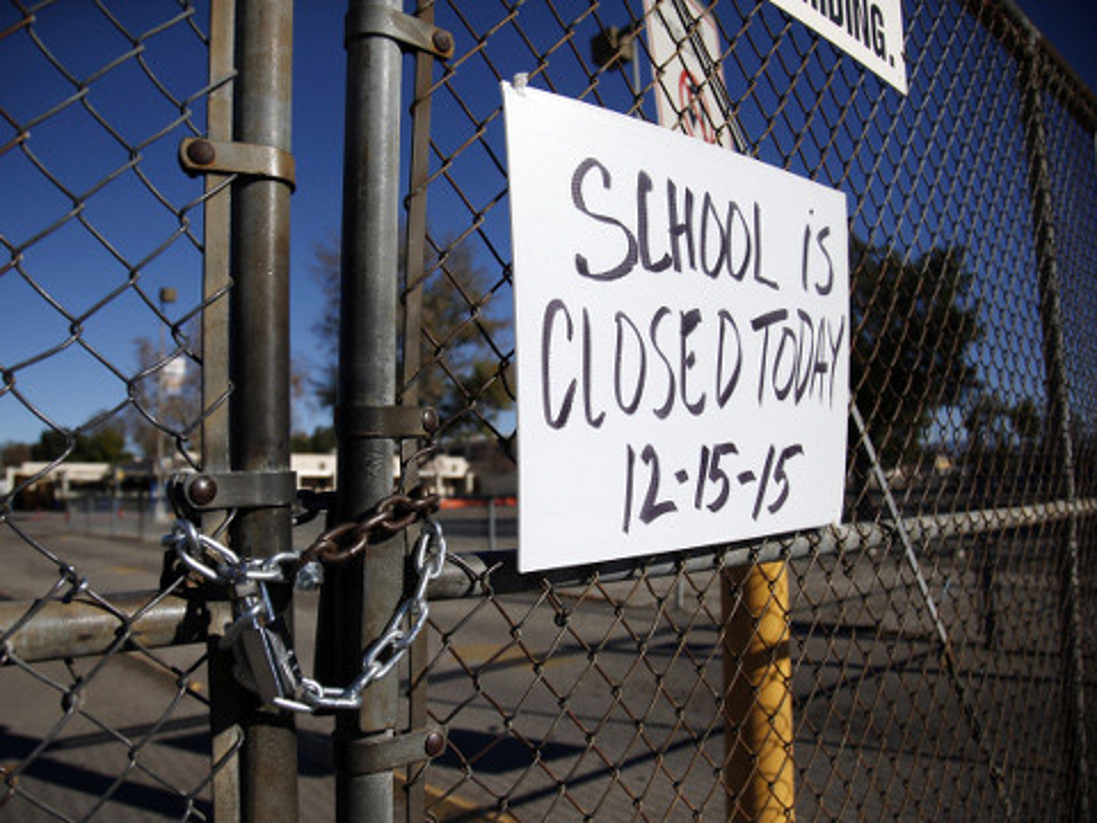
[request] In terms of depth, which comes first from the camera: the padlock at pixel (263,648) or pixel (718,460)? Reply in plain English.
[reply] Of the padlock at pixel (263,648) and pixel (718,460), the one in front from the camera's view is the padlock at pixel (263,648).
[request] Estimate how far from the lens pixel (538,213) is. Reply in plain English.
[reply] The estimated depth of pixel (538,213) from the camera is 96.1 cm.
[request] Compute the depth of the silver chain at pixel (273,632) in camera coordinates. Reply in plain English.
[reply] From where the picture was taken, the silver chain at pixel (273,632) is about 81.2 cm away.
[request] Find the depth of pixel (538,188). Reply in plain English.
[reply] The camera depth at pixel (538,188) is 96.5 cm.
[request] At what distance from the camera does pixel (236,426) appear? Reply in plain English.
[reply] From the look of it, pixel (236,426) is 85.4 cm from the camera.
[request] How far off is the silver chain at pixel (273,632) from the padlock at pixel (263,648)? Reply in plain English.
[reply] As the crow flies, the padlock at pixel (263,648) to the silver chain at pixel (273,632) is 2.4 cm.
